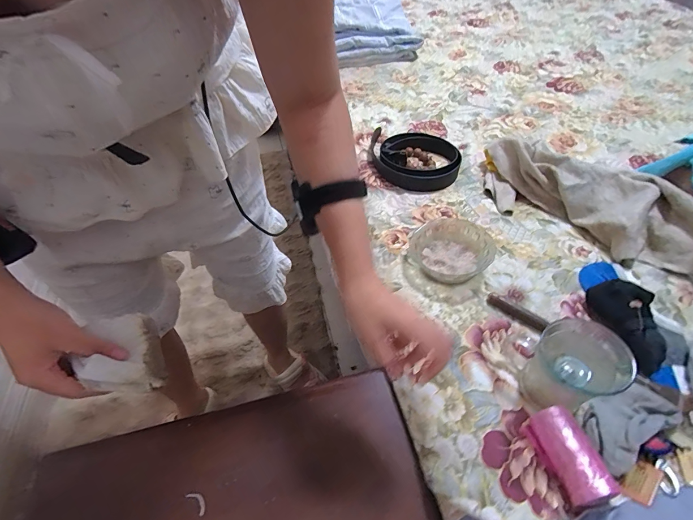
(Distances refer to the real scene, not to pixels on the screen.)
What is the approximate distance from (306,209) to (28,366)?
309mm

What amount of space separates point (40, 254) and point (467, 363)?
564 millimetres

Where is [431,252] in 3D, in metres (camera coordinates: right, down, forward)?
(0.147, -0.014, 0.597)

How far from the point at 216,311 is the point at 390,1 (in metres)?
1.159

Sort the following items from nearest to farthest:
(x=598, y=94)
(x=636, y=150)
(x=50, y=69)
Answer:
1. (x=50, y=69)
2. (x=636, y=150)
3. (x=598, y=94)

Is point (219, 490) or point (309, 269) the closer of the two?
point (219, 490)

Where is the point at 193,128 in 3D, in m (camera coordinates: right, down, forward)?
(-0.181, -0.157, 0.417)

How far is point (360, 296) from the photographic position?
1.194 feet

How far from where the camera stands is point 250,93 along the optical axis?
18.73 inches

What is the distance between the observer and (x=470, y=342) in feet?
1.581

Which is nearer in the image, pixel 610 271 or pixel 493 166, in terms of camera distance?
pixel 610 271

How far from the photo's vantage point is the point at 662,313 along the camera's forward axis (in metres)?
0.495

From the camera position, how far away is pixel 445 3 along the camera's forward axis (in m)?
1.429

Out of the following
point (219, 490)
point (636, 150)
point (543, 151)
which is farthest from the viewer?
point (636, 150)

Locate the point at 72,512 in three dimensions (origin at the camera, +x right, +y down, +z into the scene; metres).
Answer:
(-0.315, 0.290, 0.401)

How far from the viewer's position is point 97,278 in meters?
0.500

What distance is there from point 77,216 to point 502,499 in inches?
21.85

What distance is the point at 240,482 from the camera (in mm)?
432

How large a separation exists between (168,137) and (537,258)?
0.570m

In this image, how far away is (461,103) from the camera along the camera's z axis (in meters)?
0.950

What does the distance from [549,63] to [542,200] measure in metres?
0.710

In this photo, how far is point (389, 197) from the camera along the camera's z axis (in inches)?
27.76

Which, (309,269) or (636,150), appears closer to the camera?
(636,150)
